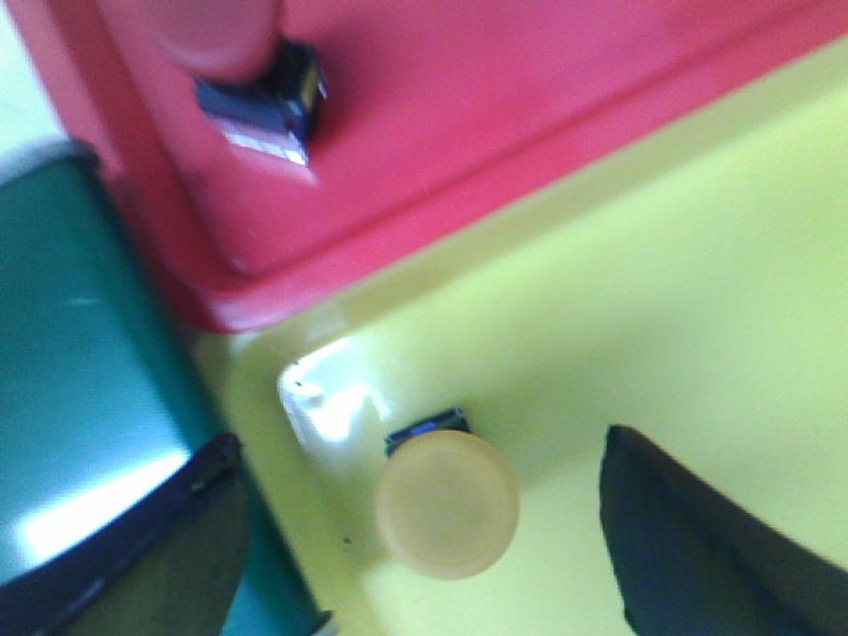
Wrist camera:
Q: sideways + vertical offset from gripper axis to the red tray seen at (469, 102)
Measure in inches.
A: 0.6 in to the right, 2.1 in up.
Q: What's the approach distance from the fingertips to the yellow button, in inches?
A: About 1.8 in.
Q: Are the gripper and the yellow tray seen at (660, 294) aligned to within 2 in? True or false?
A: False.
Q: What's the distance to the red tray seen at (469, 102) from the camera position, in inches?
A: About 10.2 in.
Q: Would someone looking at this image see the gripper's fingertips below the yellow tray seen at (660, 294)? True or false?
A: True.
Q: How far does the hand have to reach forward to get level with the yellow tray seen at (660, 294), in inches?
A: About 5.5 in.
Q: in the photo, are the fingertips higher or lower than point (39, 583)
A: Higher.
